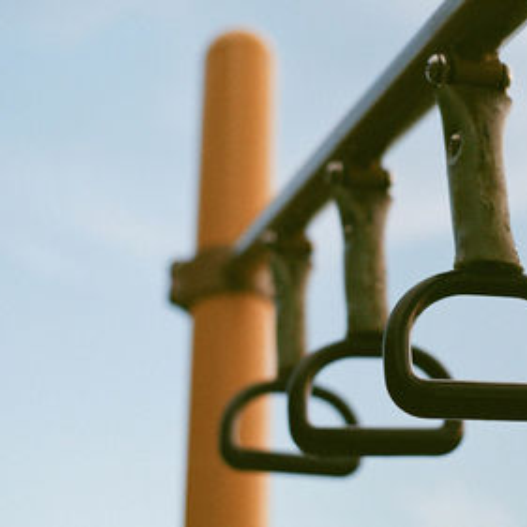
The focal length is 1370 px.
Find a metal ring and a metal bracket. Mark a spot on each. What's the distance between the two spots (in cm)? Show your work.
Metal ring: pixel (494, 392), depth: about 95.4 cm
Metal bracket: pixel (216, 278), depth: about 193.6 cm
Offset in the image plane: about 29.6 cm
Depth offset = 193.6 - 95.4 = 98.2 cm
Straight-line distance = sqrt(offset in the image plane^2 + depth offset^2) = sqrt(29.6^2 + 98.2^2) = 102.6 cm
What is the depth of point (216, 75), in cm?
207.4
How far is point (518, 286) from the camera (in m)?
1.007
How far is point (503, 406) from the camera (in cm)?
95.6
